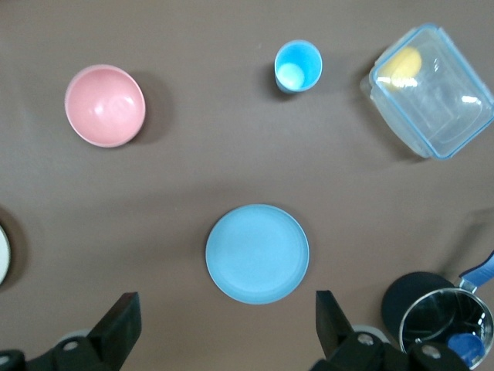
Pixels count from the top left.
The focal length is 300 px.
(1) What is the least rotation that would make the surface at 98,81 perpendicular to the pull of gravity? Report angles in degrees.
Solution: 39 degrees.
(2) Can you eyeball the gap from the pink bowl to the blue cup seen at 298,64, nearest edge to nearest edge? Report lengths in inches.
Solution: 9.3 inches.
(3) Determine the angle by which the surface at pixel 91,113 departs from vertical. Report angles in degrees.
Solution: 59 degrees.
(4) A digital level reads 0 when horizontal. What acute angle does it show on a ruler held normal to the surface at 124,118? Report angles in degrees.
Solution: 88 degrees.
